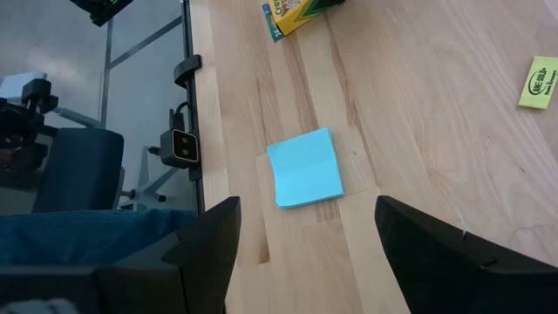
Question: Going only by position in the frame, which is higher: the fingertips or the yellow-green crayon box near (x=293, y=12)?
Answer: The yellow-green crayon box near (x=293, y=12).

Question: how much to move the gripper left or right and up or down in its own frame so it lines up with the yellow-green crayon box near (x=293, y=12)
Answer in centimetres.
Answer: 0.5 centimetres to the right, then 10.3 centimetres up.

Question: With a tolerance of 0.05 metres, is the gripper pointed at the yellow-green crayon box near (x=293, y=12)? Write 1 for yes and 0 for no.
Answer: 0

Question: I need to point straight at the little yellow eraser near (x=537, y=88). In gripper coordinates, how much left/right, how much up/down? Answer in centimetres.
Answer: 21.0 centimetres to the right, then 2.8 centimetres up.

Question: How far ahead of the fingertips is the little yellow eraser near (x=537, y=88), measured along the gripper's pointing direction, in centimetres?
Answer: About 15.0 centimetres.

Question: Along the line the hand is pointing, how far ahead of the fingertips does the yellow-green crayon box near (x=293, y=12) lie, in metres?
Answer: About 0.299 metres.

